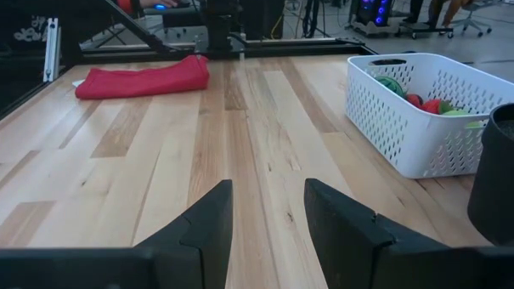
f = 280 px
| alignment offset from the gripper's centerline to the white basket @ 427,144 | Right by 18.0 cm; down by 4.6 cm. |
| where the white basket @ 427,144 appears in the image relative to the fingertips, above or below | Above. |
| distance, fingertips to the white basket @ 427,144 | 25.2 cm. |
